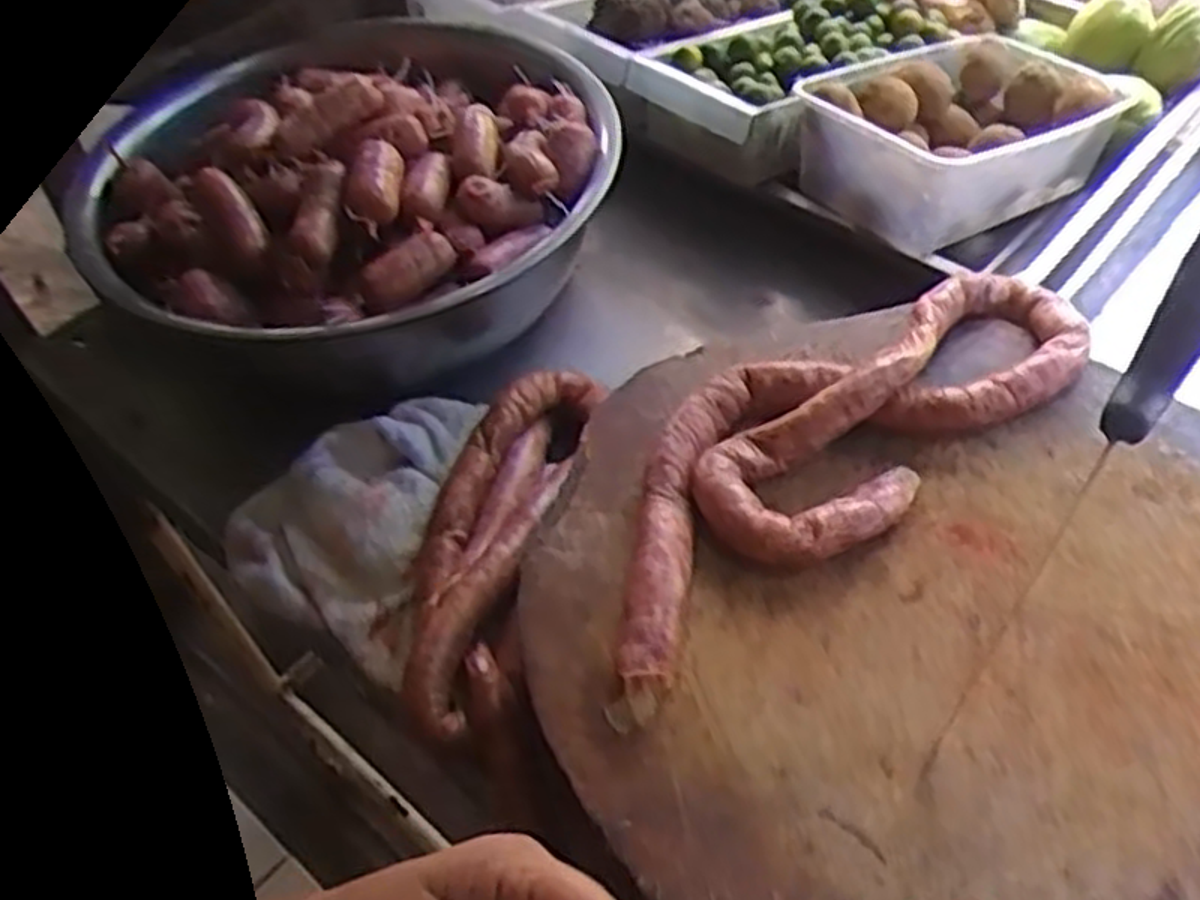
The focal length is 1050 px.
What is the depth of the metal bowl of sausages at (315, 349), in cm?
77.5
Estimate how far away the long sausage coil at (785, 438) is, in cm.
56.6
